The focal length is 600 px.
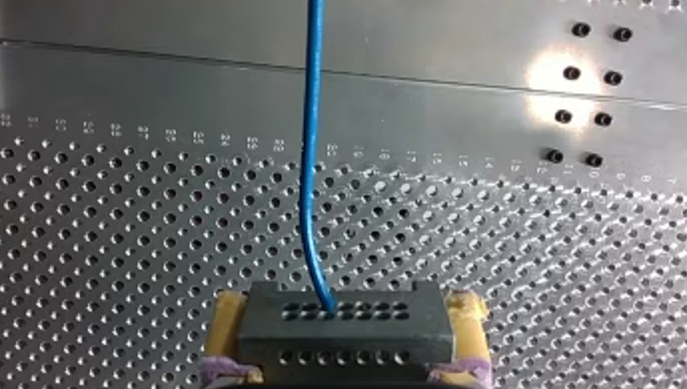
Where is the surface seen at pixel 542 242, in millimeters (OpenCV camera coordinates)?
(156, 38, 473)

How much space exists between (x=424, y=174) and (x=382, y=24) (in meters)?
0.11

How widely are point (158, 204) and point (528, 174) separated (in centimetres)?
28.4

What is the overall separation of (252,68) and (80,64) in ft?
0.40

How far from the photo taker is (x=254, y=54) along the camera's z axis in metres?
0.43

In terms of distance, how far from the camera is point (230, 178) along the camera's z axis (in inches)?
17.95

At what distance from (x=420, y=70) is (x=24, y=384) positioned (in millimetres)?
413

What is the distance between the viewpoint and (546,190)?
0.46 m

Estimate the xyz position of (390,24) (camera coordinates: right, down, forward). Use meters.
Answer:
(0.033, -0.119, 0.430)

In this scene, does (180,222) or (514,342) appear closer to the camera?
(180,222)

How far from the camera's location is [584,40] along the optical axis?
435 mm

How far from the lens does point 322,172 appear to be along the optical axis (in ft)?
1.50

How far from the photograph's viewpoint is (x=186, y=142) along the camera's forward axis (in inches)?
17.67

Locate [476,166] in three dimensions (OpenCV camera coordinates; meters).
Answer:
(0.100, -0.021, 0.457)

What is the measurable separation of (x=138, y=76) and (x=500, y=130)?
0.27m

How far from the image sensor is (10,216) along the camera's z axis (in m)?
0.46

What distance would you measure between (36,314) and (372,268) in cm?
27.4

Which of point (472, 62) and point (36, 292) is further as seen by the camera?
point (36, 292)

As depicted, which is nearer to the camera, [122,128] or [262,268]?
[122,128]

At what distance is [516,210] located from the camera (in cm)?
46.6

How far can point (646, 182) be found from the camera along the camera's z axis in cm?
46.3
